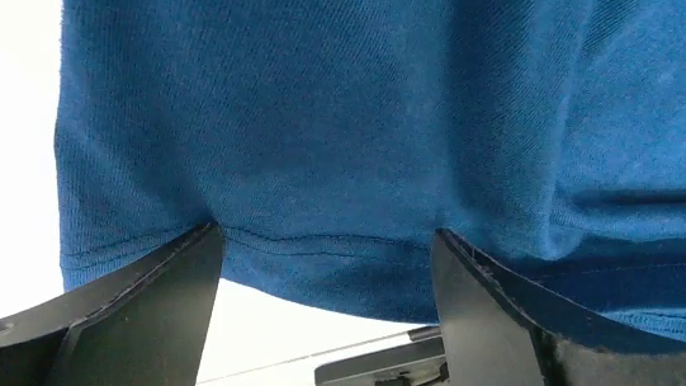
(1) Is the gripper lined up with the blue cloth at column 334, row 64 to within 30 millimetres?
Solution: No.
